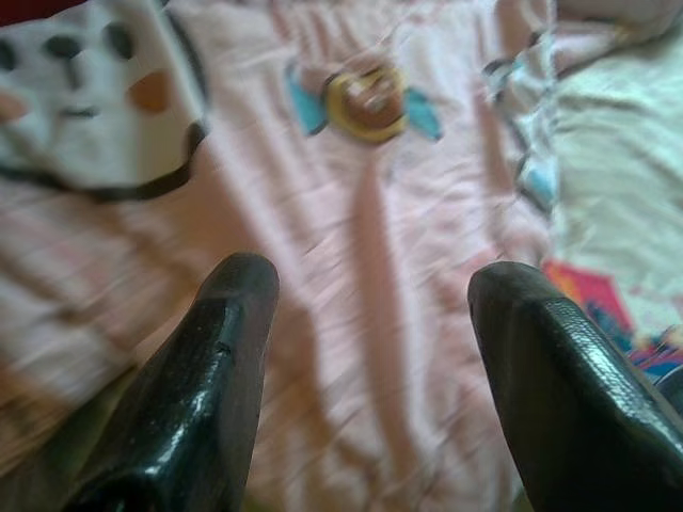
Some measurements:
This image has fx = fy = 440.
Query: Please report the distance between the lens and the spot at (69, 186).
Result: 8.9 inches
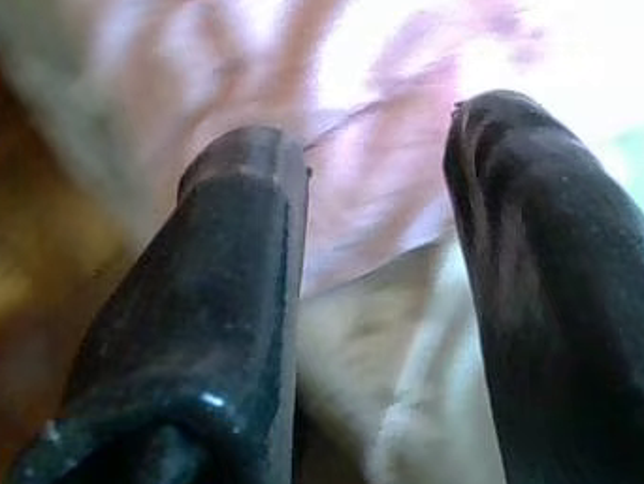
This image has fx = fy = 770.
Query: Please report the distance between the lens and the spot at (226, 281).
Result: 2.5 inches
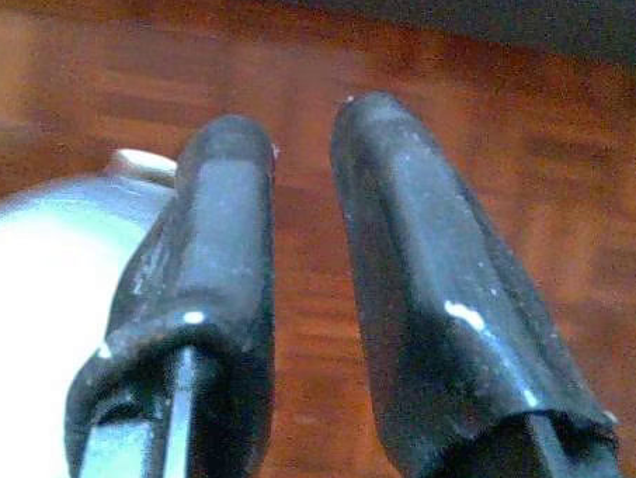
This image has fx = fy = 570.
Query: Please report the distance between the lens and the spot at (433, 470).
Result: 2.6 inches
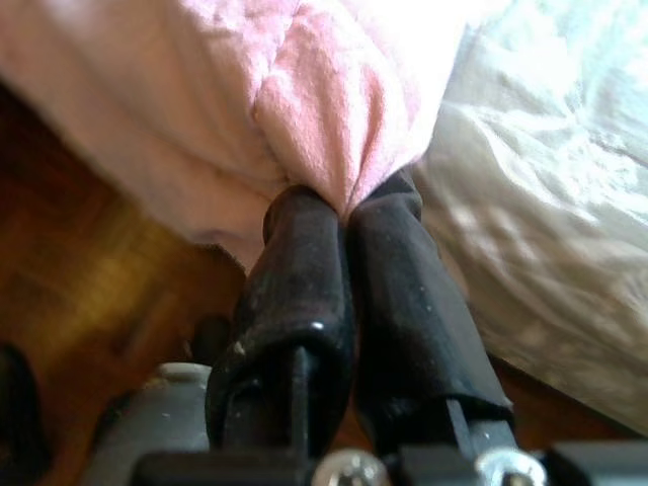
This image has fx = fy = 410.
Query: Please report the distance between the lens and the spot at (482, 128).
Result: 10.7 inches
